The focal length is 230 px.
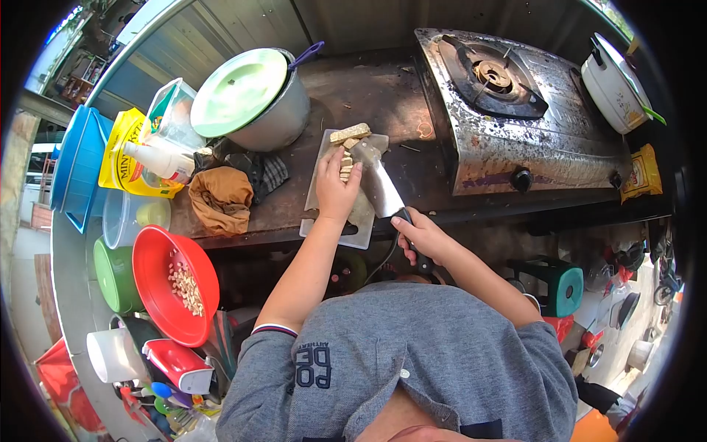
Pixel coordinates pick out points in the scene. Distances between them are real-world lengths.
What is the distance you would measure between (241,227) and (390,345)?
393 mm

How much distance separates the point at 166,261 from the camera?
541 millimetres

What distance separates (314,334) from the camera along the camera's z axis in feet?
0.752

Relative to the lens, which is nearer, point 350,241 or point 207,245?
point 350,241

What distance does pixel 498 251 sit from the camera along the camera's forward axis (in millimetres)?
1172

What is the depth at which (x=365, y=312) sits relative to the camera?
0.828 feet

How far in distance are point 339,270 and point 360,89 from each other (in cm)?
77.6

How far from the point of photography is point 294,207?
46.4 centimetres

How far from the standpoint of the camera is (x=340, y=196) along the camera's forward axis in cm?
38.5

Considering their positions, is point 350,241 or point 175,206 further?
point 175,206

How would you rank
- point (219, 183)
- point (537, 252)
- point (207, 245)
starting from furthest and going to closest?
point (537, 252) > point (207, 245) > point (219, 183)

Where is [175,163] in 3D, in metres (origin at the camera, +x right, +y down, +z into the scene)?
(-0.411, -0.151, 0.423)

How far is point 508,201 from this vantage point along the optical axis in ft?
1.258

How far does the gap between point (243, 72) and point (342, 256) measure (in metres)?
0.832

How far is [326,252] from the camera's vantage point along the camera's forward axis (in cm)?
37.0

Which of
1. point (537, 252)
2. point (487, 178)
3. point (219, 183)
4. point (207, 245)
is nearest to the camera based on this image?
point (487, 178)

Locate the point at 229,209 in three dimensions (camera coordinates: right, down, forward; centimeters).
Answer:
(-25.3, -3.5, 45.1)

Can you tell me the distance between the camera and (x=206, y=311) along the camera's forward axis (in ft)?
1.304

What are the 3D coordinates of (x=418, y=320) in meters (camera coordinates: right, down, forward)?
(0.083, 0.106, 0.230)

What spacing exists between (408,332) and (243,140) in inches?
18.32

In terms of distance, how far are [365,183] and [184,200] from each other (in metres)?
0.523

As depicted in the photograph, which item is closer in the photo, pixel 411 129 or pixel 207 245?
pixel 411 129

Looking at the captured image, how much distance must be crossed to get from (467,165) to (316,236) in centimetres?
27.3
